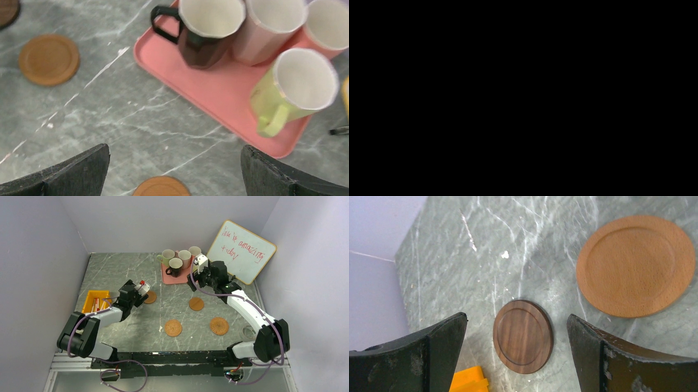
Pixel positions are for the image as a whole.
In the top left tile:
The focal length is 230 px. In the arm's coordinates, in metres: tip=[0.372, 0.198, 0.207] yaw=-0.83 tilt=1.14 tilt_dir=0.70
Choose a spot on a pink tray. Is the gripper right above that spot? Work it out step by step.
Pink tray: pixel (229, 96)
Going straight down, the gripper lands at: (168, 169)
Error right in the image ≈ 0.100 m
Error up in the image ≈ 0.118 m
Image right, in the arm's axes = (cos(yaw), sin(yaw)) = (cos(-0.83), sin(-0.83)) = (0.675, -0.738)
Image up, in the arm's axes = (-sin(yaw), cos(yaw)) = (0.738, 0.675)
Move = error right * image right + error up * image up = 0.100 * (0.675, -0.738) + 0.118 * (0.738, 0.675) = (0.155, 0.006) m
New position = tip + move = (0.372, 0.198) + (0.155, 0.006) = (0.527, 0.204) m
Length of the move = sqrt(0.155^2 + 0.006^2) = 0.155 m
Lined up (within 0.02 m)? 0.155 >= 0.02, so no
